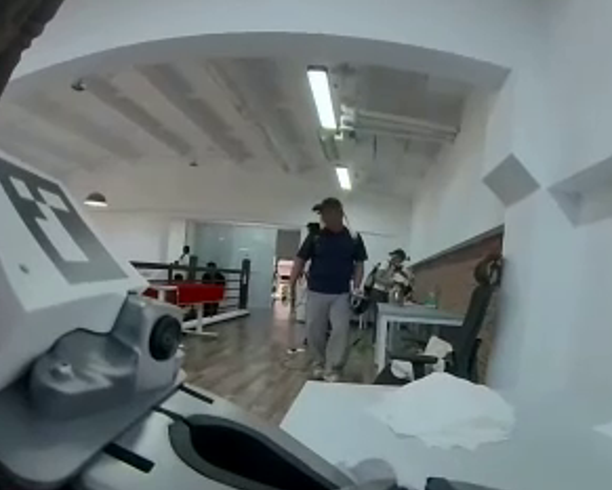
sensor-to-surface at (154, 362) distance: 0.14 meters
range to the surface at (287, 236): 5.85 meters
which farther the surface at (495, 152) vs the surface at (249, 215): the surface at (249, 215)
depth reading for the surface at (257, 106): 4.68 meters
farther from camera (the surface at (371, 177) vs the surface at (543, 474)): the surface at (371, 177)
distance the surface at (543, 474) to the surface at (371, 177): 5.55 meters
